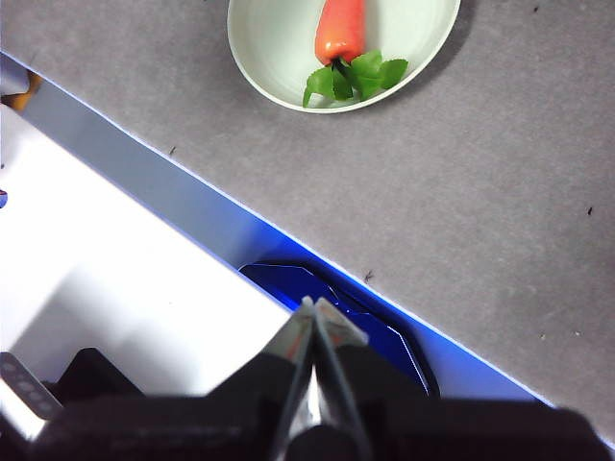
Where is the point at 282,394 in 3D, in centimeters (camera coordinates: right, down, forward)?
(-0.6, 3.0, 8.0)

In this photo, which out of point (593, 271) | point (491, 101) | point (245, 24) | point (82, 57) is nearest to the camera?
point (593, 271)

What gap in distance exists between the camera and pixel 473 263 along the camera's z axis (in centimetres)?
32.2

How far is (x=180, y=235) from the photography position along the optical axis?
1.290 ft

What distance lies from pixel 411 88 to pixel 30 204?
0.391 meters

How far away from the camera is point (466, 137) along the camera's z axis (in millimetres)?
340

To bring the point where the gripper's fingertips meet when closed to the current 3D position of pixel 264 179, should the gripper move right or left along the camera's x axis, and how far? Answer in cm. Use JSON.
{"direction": "left", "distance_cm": 4.4}

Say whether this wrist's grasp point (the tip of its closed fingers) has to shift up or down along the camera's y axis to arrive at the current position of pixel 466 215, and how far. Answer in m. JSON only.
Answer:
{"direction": "up", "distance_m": 0.036}

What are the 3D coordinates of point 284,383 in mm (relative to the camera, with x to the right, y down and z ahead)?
(-6, 30, 84)

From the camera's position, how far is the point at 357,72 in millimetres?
338

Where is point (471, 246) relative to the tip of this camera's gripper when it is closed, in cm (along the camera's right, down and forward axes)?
(11.7, -1.3, 19.1)

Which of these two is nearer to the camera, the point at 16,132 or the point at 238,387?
the point at 238,387

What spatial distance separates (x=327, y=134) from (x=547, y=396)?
0.256 meters

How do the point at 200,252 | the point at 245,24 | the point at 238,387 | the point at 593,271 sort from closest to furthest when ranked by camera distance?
the point at 238,387
the point at 593,271
the point at 200,252
the point at 245,24

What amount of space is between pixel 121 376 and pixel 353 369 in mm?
356

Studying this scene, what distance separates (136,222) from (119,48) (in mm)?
190

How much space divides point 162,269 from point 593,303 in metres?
0.340

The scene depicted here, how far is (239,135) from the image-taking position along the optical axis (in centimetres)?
39.6

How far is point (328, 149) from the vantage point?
37.1 centimetres

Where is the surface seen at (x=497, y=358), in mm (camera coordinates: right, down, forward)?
(128, 91, 307)

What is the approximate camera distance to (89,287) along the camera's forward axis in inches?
16.05

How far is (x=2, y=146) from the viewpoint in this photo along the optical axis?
1.540 feet

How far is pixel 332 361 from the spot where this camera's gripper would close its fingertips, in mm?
40

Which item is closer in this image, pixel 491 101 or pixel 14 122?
pixel 491 101

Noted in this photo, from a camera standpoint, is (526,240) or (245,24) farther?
(245,24)

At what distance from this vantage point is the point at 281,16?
16.00 inches

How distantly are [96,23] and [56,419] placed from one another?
1.705ft
